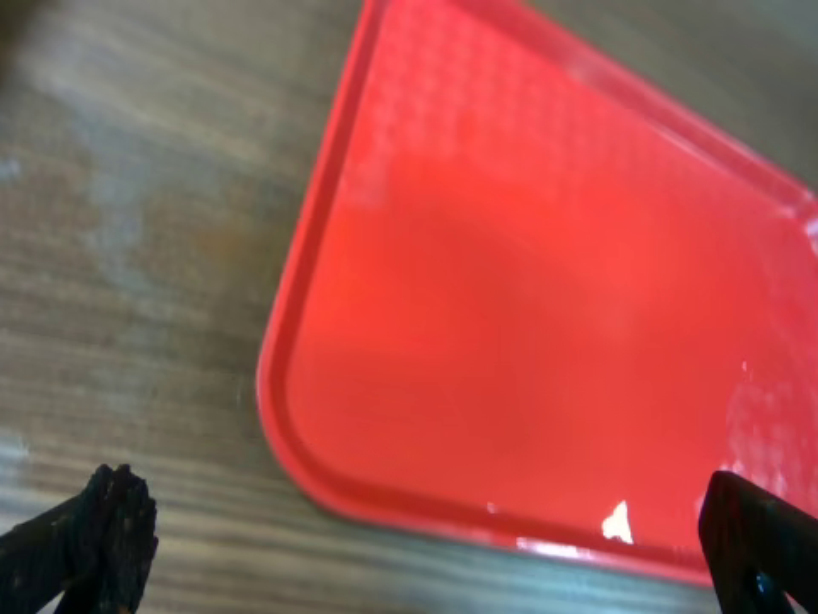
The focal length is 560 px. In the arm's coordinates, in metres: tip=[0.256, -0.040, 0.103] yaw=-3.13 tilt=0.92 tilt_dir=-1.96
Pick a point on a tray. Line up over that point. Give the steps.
Tray: pixel (564, 330)
Going straight down, the gripper lands at: (271, 511)
Error right in the image ≈ 0.139 m
Error up in the image ≈ 0.089 m
Image right, in the arm's axes = (cos(yaw), sin(yaw)) = (cos(-3.13), sin(-3.13)) = (-1.000, -0.012)
Image up, in the arm's axes = (-sin(yaw), cos(yaw)) = (0.012, -1.000)
Move = error right · image right + error up · image up = 0.139 · (-1.000, -0.012) + 0.089 · (0.012, -1.000) = (-0.138, -0.091) m
Target = tip + move = (0.256, -0.040) + (-0.138, -0.091) = (0.118, -0.131) m
Length of the move = √((-0.138)² + (-0.091)²) = 0.165 m
Lined up before the move (within 0.02 m)? 0.165 ≥ 0.02, so no
